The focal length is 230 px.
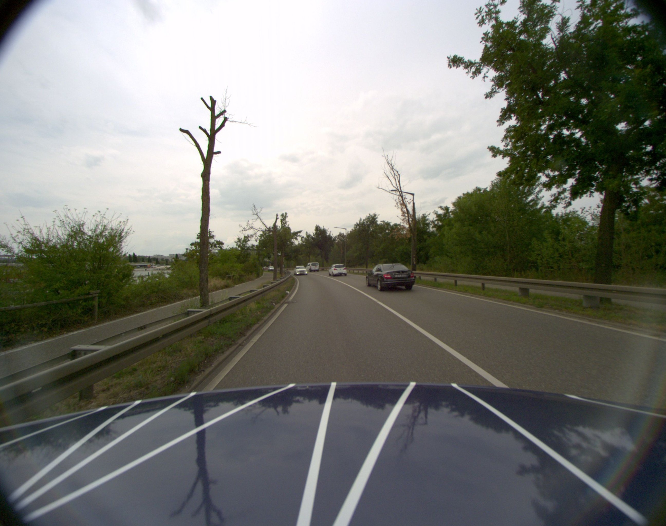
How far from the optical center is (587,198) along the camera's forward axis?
25.7 feet

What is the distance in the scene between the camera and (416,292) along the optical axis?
10.3 m

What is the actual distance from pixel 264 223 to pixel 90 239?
38.6ft

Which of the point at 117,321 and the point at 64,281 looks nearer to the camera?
the point at 64,281

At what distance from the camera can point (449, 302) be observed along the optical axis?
33.0 feet

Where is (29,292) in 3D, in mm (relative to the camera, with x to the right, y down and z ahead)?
(-6778, 609, 5209)

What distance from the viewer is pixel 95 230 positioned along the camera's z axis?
6.55m

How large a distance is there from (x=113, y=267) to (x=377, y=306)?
904 cm

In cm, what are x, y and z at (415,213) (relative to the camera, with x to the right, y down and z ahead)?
(643, -413, 1844)

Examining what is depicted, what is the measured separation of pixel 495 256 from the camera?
16.5 metres

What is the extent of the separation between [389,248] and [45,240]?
5275 centimetres

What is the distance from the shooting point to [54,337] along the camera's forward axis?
16.1ft

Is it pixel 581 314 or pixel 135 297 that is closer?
pixel 581 314

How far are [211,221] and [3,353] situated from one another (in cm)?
412

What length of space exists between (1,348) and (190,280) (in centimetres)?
768

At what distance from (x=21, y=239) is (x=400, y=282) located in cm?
1128

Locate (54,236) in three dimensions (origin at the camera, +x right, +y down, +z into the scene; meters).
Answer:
(-6.57, -0.69, 5.49)

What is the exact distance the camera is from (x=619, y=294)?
36.3 feet

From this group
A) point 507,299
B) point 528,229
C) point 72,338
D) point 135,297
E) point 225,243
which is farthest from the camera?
point 225,243

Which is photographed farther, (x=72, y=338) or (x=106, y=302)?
(x=106, y=302)

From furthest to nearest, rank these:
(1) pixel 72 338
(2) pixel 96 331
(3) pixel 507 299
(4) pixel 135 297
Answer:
(3) pixel 507 299, (4) pixel 135 297, (2) pixel 96 331, (1) pixel 72 338

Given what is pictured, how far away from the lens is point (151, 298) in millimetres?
8918

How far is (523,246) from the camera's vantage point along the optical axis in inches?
626
